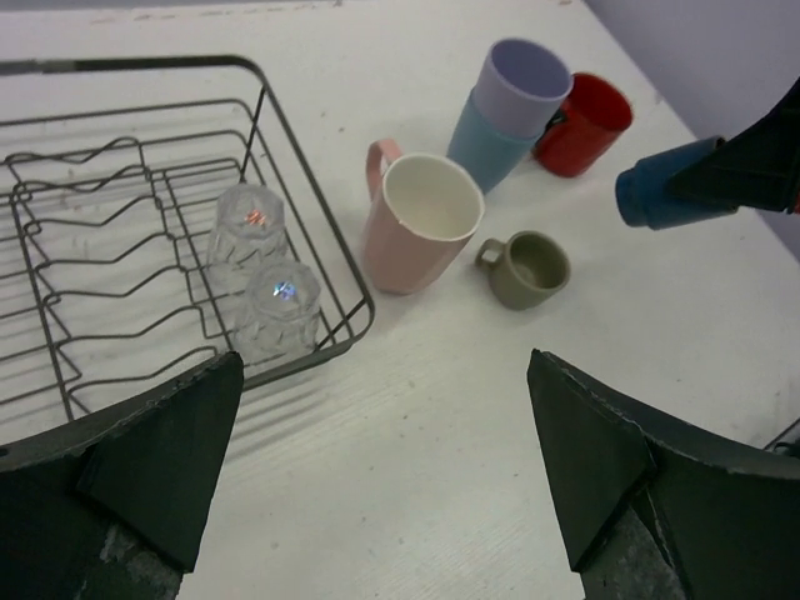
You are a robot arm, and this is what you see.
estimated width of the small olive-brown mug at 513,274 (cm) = 8
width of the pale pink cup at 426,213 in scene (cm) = 9
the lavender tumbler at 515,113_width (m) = 0.07
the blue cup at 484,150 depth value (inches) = 18
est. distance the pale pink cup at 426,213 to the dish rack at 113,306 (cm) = 26
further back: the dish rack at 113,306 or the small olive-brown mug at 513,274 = small olive-brown mug
